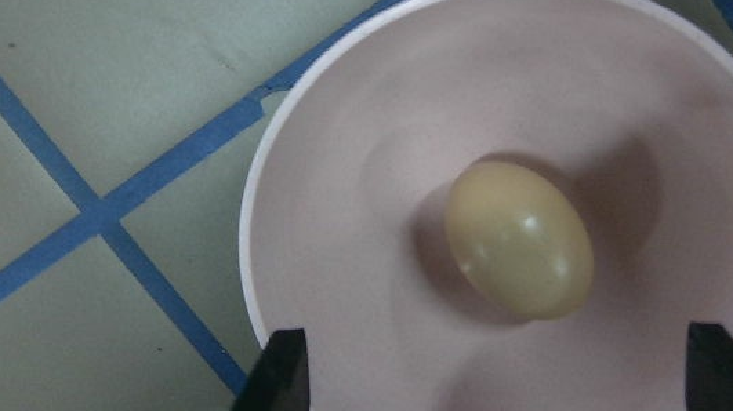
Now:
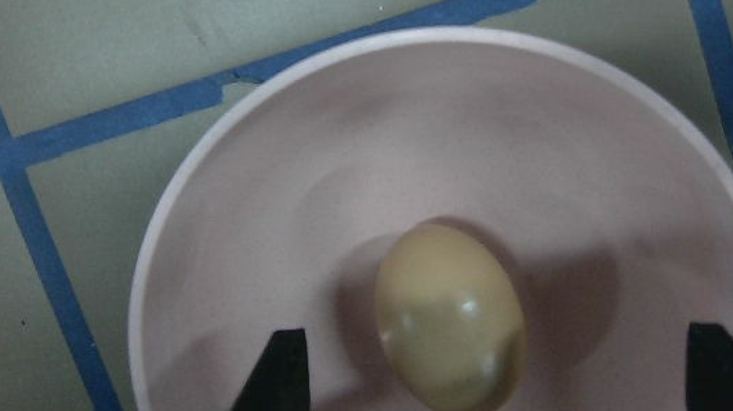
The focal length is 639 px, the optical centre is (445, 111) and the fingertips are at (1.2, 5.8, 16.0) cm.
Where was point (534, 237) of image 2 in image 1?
[570, 148]
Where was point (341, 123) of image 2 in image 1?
[370, 101]
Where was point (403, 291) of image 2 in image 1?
[470, 227]
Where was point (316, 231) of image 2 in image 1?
[380, 199]
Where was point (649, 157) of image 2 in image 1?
[643, 49]
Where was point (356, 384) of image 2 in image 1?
[454, 317]
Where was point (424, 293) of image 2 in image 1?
[488, 223]
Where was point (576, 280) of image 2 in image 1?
[618, 174]
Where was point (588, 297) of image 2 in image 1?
[633, 185]
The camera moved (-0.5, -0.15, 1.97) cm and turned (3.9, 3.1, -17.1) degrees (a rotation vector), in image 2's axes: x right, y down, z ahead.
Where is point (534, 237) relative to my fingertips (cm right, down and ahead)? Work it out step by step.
Match in image 1: (570, 148)
Lens distortion: small
Without the rotation = (570, 148) rotated by (-3.9, -3.1, 17.1) degrees = (513, 221)
Disparity in x = 513 - 534 = -21 px
Pixels from centre = 513 - 445 = 68 px
Depth = (focal length × move right - pixels from centre × move ahead) / disparity = (639 × (-0.5) - 68 × 1.97) / (-21) = (-319.5 - 133.96) / (-21) = -453.46 / (-21) = 21.6 cm
Right of the camera = (x - centre x) × depth / focal length = (534 - 445) × 21.6 / 639 = 3.0 cm
Down from the camera = (y - centre y) × depth / focal length = (237 - 111) × 21.6 / 639 = 4.3 cm
From the fingertips = (right, down, depth) - fingertips = (3.0, 4.3, 21.6) - (1.2, 5.8, 16.0) = (1.8, -1.5, 5.6) cm
If I closed now, would that point be between the fingertips? no
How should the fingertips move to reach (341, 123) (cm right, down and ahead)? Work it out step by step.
Match in image 1: (370, 101)
Lens distortion: small
Without the rotation = (370, 101) rotated by (-3.9, -3.1, 17.1) degrees = (335, 117)
Disparity in x = 335 - 341 = -6 px, too small to triangulate
Depth by eye ≈ 18.6 cm
Right of the camera = (x - centre x) × depth / focal length = (341 - 445) × 18.6 / 639 = -3.0 cm
Down from the camera = (y - centre y) × depth / focal length = (123 - 111) × 18.6 / 639 = 0.3 cm
From the fingertips = (right, down, depth) - fingertips = (-3.0, 0.3, 18.6) - (1.2, 5.8, 16.0) = (-4.2, -5.5, 2.6) cm
If I closed now, would that point be between the fingertips? no
